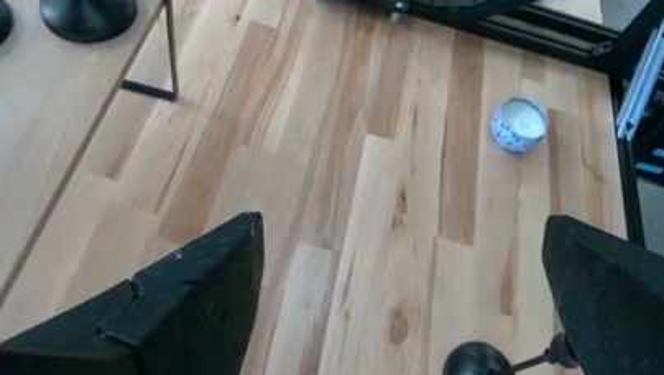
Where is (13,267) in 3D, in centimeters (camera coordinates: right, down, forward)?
(-18.7, 4.7, 32.4)

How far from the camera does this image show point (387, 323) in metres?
0.50

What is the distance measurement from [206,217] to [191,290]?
1.489 ft

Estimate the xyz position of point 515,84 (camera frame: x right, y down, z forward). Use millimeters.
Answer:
(241, -135, 680)

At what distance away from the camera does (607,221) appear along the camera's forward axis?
60.4 centimetres

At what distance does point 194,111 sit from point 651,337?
541 mm

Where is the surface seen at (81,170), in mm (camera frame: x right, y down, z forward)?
(-237, -17, 516)

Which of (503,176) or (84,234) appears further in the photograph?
(503,176)

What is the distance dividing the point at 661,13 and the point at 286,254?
54.2cm

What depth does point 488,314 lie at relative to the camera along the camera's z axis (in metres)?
0.52

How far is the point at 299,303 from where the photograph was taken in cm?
49.6

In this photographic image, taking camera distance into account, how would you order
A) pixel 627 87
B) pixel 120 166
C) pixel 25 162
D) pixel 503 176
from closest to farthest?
pixel 25 162 → pixel 120 166 → pixel 503 176 → pixel 627 87

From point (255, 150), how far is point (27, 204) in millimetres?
252

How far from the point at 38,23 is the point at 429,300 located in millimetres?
410

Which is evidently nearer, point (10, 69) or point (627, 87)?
point (10, 69)

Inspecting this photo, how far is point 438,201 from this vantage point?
57.3 centimetres

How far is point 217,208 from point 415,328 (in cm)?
22.0

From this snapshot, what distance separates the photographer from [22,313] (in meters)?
0.45

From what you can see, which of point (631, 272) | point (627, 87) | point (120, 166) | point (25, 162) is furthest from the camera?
point (627, 87)

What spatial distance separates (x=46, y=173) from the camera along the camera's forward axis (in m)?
0.35

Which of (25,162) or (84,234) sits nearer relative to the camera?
(25,162)

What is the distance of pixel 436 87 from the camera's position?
650 millimetres

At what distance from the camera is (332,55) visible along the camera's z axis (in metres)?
0.65
